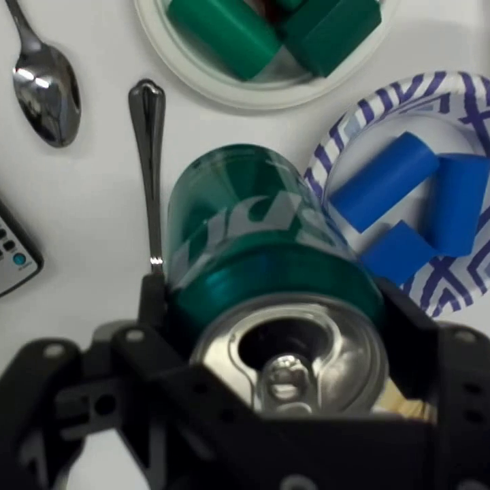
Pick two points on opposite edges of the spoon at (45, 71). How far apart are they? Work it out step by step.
Real size ≈ 3.3 cm
Edge pixels: (12, 77), (71, 67)
Size in pixels = √((71 − 12)² + (77 − 67)²) = 60 px
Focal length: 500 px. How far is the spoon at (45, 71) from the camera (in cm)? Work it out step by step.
Depth = focal length × real size ÷ size in pixels = 500 × 3.3 ÷ 60 = 27.5 cm
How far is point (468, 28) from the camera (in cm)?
28.7
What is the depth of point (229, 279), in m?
0.130
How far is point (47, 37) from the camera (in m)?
0.280
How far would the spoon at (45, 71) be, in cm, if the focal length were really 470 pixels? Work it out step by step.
Depth = focal length × real size ÷ size in pixels = 470 × 3.3 ÷ 60 = 25.9 cm
